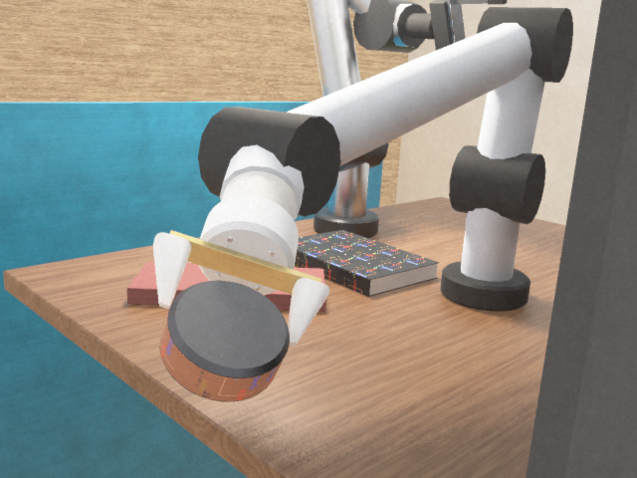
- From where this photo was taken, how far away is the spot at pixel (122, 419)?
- 54.5 inches.
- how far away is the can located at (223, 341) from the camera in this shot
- 16.9 inches.
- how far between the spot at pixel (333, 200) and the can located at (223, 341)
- 31.6 inches.
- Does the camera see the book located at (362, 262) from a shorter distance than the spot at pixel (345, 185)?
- Yes.
